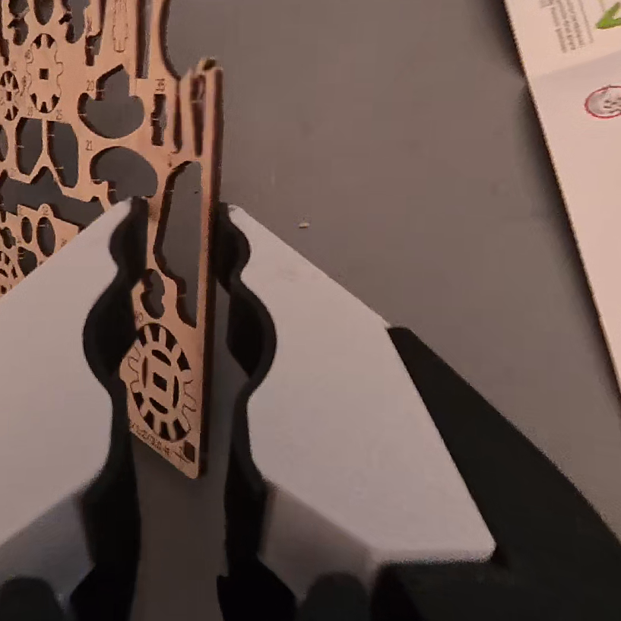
### quick q: pixel <210, 445> under 0.4 metres from the cam? Write 1 for yes and 0 for no.
1

### Of the two, pixel <579, 159> and pixel <11, 306>, which is closest to the camera? Use a full sentence.
Between pixel <579, 159> and pixel <11, 306>, the one that comes first in depth is pixel <11, 306>.

### For this image, is pixel <397, 463> less than 0.05 metres away from the camera? Write 1 for yes and 0 for no.
0

### Say how far pixel <579, 159> is from pixel <52, 47>. Use a full sentence.
A straight line from pixel <579, 159> to pixel <52, 47> would be 0.142 metres long.

